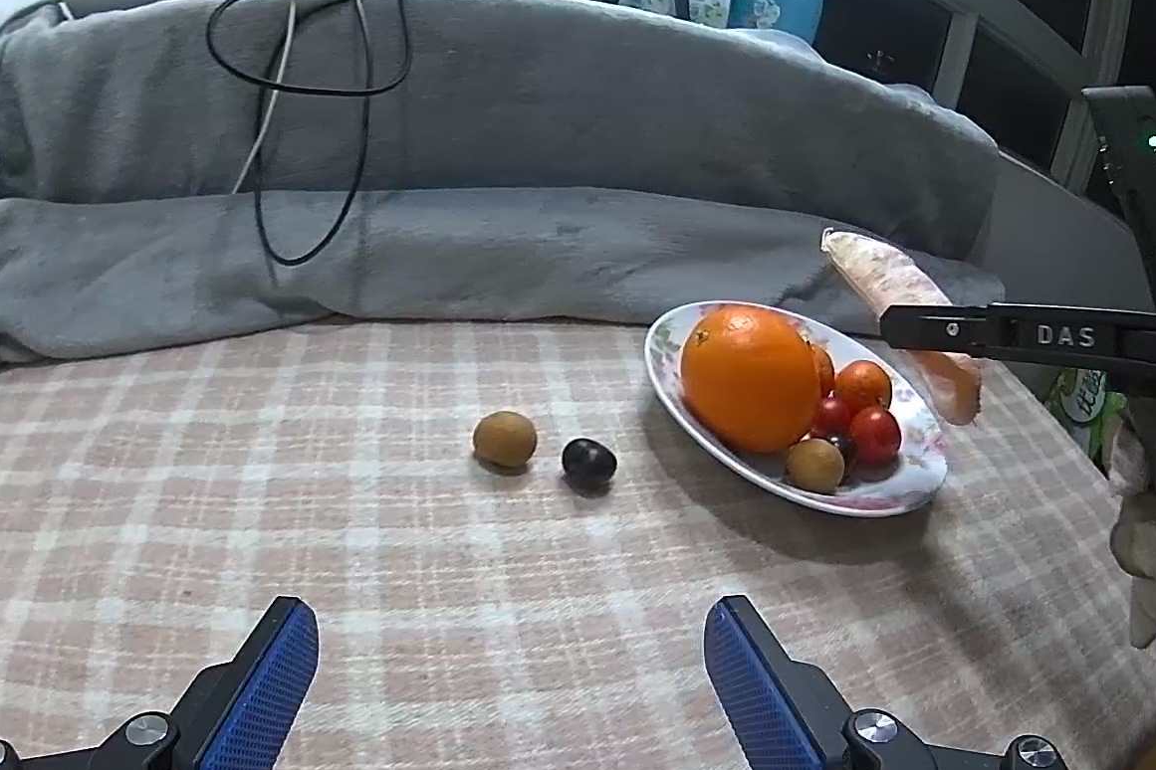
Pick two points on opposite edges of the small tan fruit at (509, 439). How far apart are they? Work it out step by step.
Real size ≈ 2.8 cm
Endpoints: (474, 428), (535, 448)
Size in the image = √((535 − 474)² + (448 − 428)²) = 64 px
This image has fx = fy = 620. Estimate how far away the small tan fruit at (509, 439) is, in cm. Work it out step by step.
Distance from the camera = focal length × real size ÷ size in the image = 620 × 2.8 ÷ 64 = 27.1 cm
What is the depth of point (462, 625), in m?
0.21
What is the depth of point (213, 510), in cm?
23.7
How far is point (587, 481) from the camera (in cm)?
26.5
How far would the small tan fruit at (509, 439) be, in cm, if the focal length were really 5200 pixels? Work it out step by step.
Distance from the camera = focal length × real size ÷ size in the image = 5200 × 2.8 ÷ 64 = 227.5 cm
